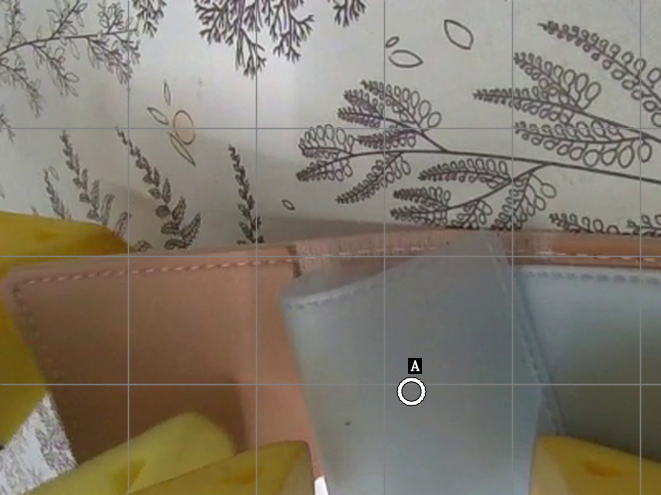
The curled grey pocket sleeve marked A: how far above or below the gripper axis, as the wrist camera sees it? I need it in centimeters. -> You need 1.2 cm up.
